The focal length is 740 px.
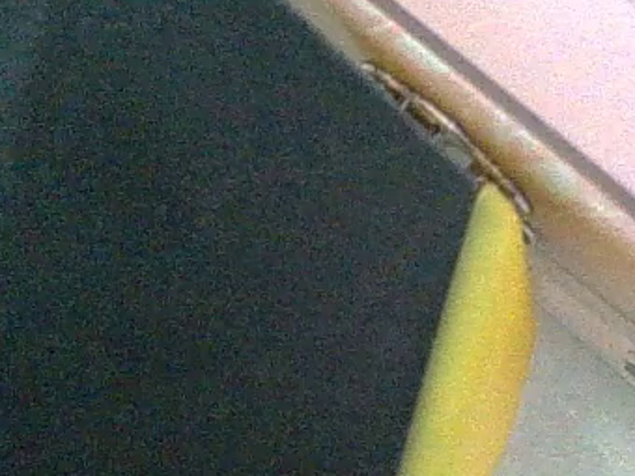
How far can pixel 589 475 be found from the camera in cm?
13.2

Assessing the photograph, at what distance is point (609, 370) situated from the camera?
13.4cm

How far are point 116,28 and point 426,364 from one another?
0.115 feet

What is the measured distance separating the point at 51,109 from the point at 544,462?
4.79 inches

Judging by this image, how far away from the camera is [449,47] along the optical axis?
0.224 feet

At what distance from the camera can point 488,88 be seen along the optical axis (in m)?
0.067

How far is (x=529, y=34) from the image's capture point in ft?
0.220

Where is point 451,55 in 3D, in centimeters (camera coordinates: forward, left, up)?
(6.8, -1.2, 1.6)

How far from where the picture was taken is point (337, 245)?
51mm

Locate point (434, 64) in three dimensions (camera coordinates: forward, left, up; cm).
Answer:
(6.9, -1.1, 1.6)

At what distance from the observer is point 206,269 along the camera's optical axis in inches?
1.75

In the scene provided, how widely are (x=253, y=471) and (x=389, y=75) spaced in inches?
1.70

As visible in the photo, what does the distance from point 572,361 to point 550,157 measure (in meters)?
0.082

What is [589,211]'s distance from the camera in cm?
6.6

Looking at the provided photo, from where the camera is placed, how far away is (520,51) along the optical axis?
0.067m

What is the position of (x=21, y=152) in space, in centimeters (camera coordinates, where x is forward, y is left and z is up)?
(3.8, 1.5, 0.4)
